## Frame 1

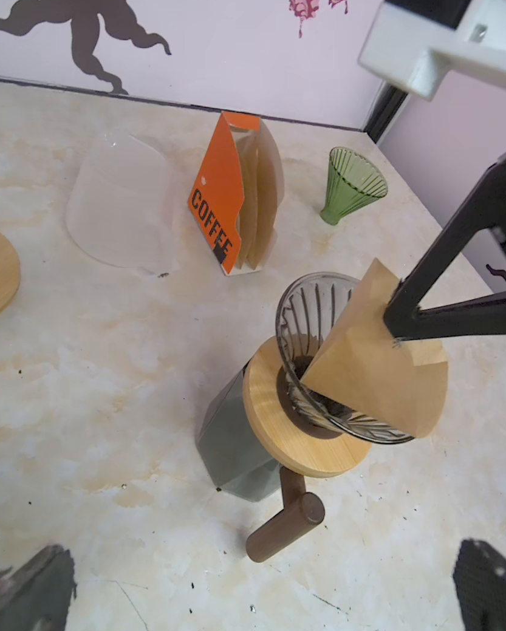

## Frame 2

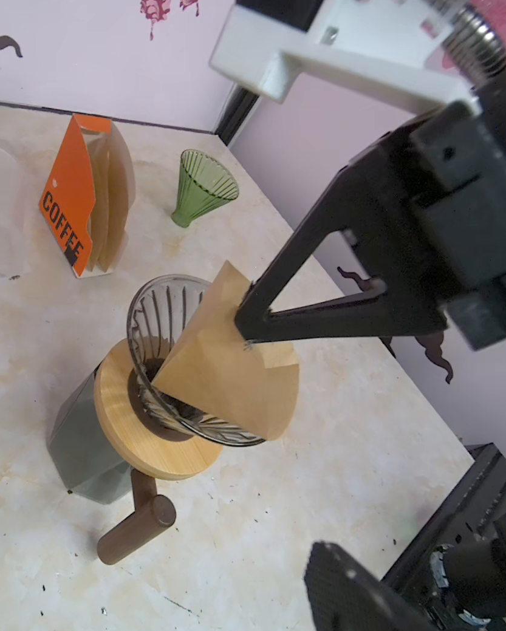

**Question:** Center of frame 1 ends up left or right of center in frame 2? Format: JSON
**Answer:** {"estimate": "left"}

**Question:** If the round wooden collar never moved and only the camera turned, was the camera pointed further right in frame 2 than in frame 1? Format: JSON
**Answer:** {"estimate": "yes"}

